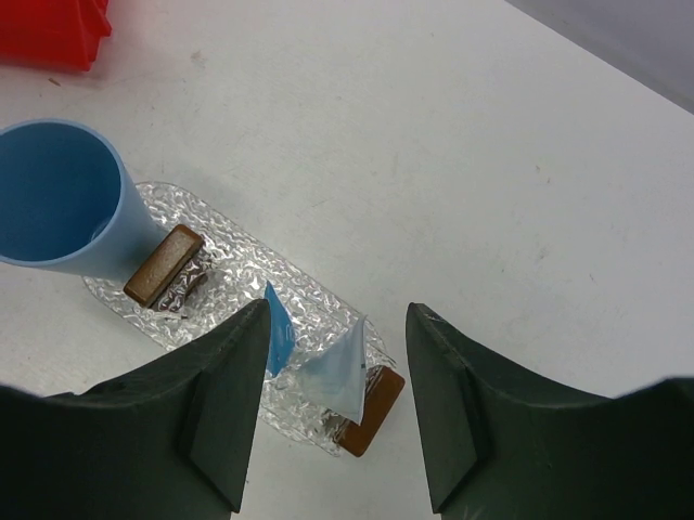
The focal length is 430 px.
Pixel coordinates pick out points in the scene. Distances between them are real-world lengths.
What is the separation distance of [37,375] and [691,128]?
2.228ft

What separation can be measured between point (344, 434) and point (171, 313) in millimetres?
140

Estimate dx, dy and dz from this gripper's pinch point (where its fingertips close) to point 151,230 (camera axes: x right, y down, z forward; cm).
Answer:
(-13.7, -3.9, 15.8)

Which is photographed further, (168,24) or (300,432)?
(168,24)

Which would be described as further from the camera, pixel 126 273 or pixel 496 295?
pixel 496 295

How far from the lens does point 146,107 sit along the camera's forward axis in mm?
391

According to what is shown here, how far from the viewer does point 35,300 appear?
342 millimetres

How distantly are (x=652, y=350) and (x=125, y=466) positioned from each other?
47.5 cm

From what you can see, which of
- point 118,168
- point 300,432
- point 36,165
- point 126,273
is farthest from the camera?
point 300,432

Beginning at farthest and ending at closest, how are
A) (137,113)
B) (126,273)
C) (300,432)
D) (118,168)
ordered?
(137,113) → (300,432) → (126,273) → (118,168)

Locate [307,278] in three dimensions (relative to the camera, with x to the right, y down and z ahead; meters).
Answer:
(-0.032, 0.018, 0.373)

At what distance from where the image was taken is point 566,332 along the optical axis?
0.39 metres

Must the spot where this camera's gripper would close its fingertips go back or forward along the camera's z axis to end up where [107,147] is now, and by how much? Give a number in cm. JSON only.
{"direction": "forward", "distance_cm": 9.4}

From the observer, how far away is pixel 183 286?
0.960ft

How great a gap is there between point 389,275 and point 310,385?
0.503ft

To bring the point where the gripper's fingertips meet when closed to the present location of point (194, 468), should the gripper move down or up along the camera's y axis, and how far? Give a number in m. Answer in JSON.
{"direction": "down", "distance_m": 0.018}

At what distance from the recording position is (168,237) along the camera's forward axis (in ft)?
0.94

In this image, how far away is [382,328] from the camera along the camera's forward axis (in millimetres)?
374

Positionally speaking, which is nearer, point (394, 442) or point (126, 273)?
point (126, 273)

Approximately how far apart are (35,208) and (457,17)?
43.7 cm

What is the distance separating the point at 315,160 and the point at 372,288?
13.1cm

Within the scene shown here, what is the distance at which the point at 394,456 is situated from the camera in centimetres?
35.1

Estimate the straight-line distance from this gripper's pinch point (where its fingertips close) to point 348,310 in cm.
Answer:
22.4

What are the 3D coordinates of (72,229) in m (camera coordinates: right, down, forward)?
(-0.209, -0.022, 0.323)

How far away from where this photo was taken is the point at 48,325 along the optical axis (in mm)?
339

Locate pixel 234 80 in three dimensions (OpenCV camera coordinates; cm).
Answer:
(-10.6, -17.1, 40.8)

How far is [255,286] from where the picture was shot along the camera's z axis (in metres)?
0.36
